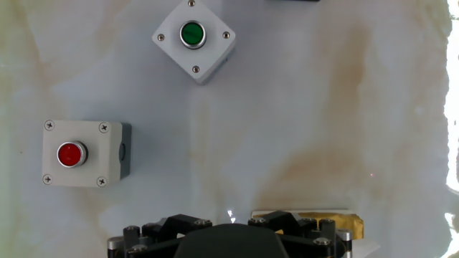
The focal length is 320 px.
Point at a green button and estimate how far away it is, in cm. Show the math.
Pixel: (191, 31)
Edge pixels: (188, 43), (197, 23)
Size in the image = √((197 − 188)² + (43 − 23)²) = 22 px
Real size ≈ 2.3 cm
Depth = focal length × real size / size in the image = 320 × 2.3 / 22 = 33.5 cm
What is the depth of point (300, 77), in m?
0.446
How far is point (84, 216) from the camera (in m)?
0.446
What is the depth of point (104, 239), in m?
0.447
